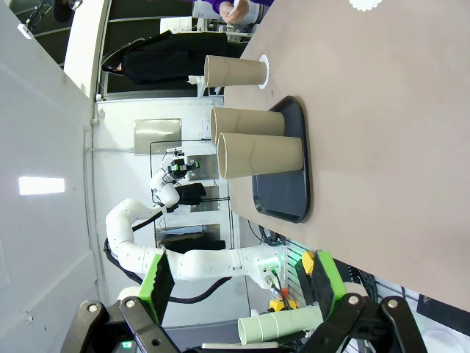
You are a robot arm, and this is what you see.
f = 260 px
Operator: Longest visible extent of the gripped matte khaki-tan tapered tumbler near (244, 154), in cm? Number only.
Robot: 16.7
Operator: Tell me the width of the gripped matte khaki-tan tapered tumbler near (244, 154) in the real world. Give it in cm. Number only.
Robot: 7.0
